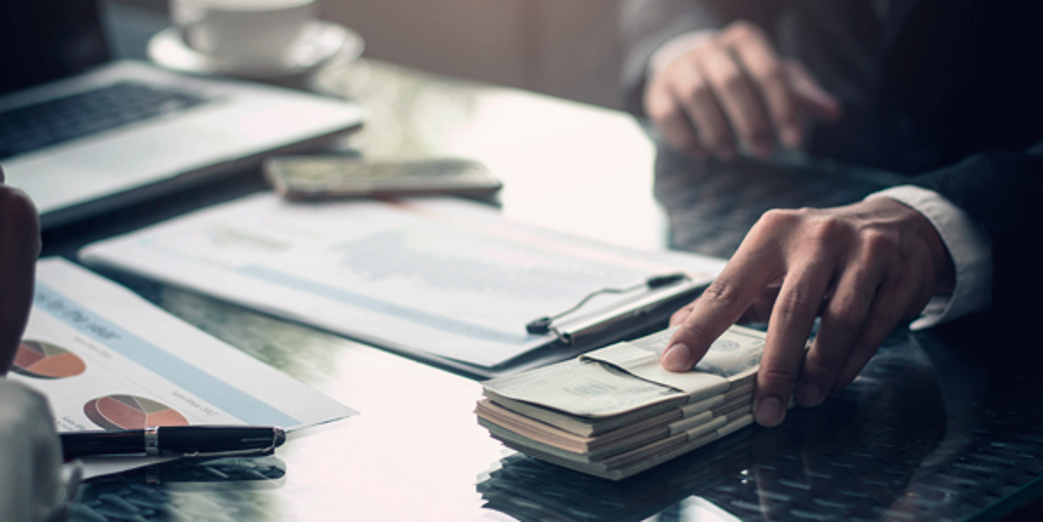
Query: Tell which is farther away: the black pen at column 176, row 441 or the paper with charts at column 393, row 272. Answer in JSON.
Result: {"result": "paper with charts"}
Query: narrower than 4.5 centimetres, the white dress shirt cuff at column 960, row 249? Answer in JSON.
Result: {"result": false}
Query: Tell me if the black pen at column 176, row 441 is wider than 2.5 centimetres. Answer in JSON.
Result: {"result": false}
Query: what is distance of the white saucer at column 287, row 65 to the camera
Answer in centimeters. No need to be exact. Answer in JSON.
Result: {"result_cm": 114}
Query: Tell which is farther away: the banknote at column 626, row 381 or the white dress shirt cuff at column 960, row 249. Answer in JSON.
Result: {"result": "white dress shirt cuff"}
